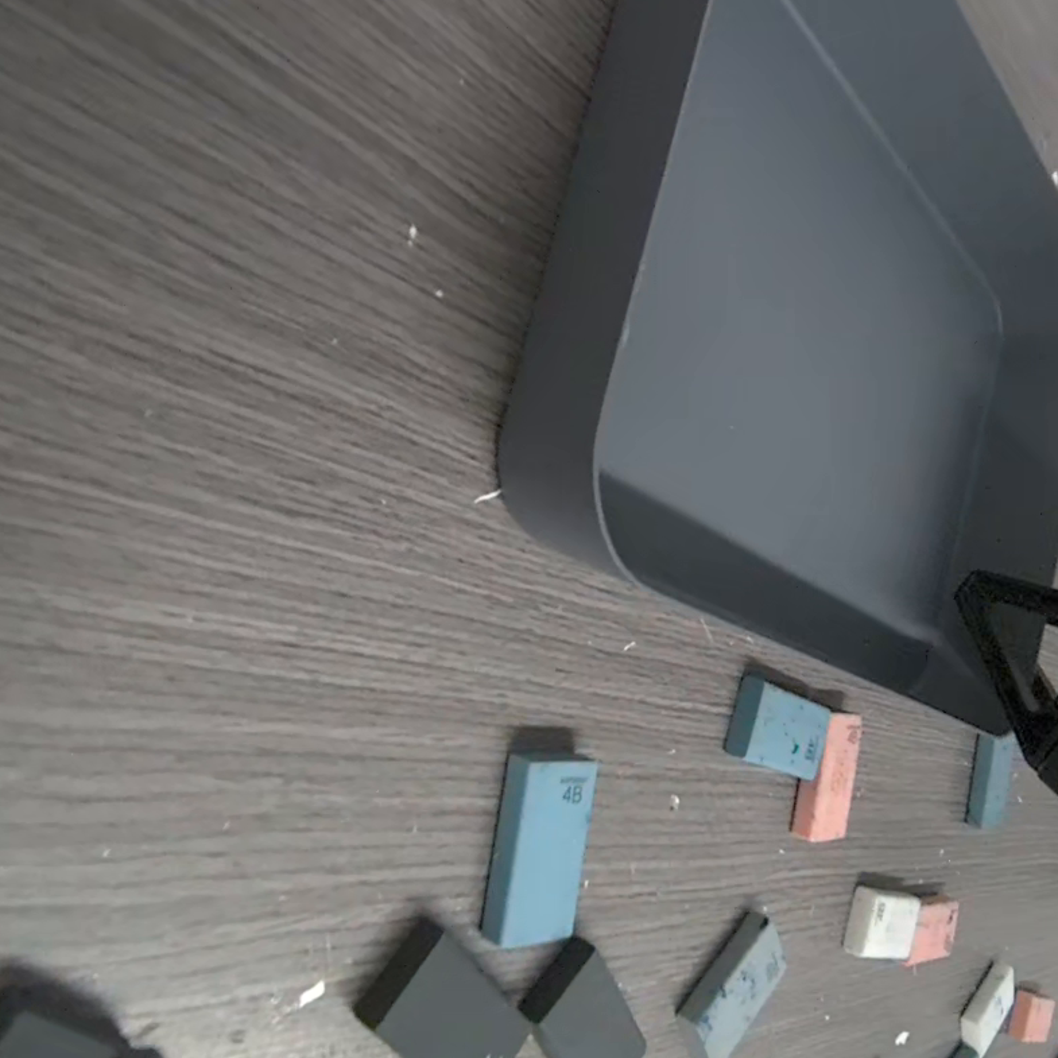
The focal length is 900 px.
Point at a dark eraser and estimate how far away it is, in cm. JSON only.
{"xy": [449, 1019], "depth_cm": 21.2}
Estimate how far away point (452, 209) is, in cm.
20.0
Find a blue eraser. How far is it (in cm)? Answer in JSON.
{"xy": [530, 907], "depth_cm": 22.6}
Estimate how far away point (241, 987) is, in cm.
18.4
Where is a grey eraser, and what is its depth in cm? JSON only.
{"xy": [574, 1003], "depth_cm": 24.2}
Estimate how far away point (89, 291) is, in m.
0.151
